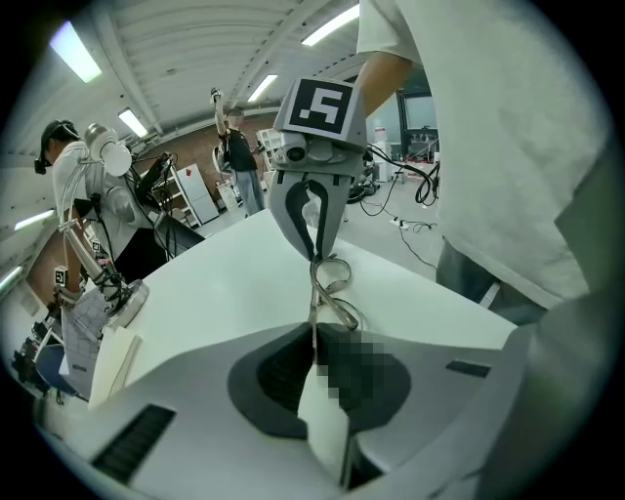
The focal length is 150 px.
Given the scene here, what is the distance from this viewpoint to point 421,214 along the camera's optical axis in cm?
184.3

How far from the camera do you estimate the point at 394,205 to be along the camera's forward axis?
2.183 m

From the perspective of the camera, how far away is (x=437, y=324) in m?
0.109

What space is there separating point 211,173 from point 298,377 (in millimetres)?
4744

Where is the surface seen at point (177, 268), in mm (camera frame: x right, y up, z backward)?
(-352, -56, -307)

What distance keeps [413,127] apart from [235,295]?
4.268 m

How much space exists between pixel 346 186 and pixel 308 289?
0.134 m

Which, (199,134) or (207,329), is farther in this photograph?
(199,134)

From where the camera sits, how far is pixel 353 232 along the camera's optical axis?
181.9 centimetres

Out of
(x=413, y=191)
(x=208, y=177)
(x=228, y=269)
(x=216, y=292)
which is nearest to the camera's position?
(x=216, y=292)

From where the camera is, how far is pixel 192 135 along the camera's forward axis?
8.664 ft

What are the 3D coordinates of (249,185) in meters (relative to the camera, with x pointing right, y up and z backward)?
(-0.837, 0.842, -1.831)

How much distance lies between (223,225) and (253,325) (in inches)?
130.27

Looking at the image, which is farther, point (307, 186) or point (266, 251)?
point (266, 251)

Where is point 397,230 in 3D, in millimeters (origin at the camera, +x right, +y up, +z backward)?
(1063, 197, -1652)

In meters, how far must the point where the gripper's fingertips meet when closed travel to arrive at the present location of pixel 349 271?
0.092

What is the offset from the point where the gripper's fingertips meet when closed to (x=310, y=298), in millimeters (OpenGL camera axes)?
(-9, -9, -64)

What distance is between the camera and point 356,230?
6.015ft

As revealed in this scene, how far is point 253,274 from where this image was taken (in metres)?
0.231

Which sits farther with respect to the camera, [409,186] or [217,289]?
[409,186]

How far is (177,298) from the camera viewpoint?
0.215m

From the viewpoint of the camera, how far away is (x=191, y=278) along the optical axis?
25.6 cm

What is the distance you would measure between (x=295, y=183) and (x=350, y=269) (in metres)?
0.129

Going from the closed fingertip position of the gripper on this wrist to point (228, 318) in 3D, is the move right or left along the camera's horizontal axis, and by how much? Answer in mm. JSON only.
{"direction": "left", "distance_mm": 118}

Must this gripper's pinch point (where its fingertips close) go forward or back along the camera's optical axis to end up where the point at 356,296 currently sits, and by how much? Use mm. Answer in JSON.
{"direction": "forward", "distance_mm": 51}

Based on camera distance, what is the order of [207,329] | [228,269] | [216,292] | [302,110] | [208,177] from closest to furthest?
1. [302,110]
2. [207,329]
3. [216,292]
4. [228,269]
5. [208,177]

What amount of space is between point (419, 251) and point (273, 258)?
1.591 m
